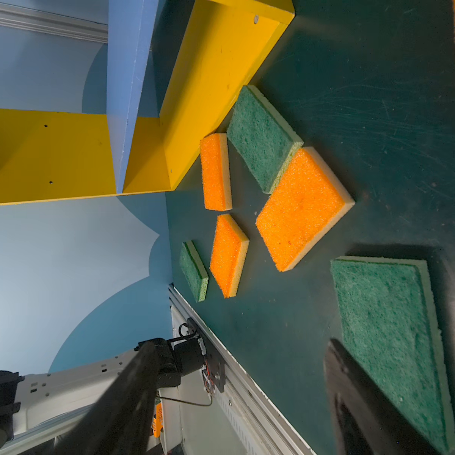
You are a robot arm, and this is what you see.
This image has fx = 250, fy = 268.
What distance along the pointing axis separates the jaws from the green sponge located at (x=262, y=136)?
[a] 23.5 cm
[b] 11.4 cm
a
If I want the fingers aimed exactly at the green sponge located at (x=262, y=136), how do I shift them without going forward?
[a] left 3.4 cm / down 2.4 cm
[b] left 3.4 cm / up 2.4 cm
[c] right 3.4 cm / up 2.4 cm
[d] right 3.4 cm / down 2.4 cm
c
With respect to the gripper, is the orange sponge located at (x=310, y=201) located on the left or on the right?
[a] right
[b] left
a
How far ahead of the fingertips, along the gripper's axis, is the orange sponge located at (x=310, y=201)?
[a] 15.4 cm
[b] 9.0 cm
a
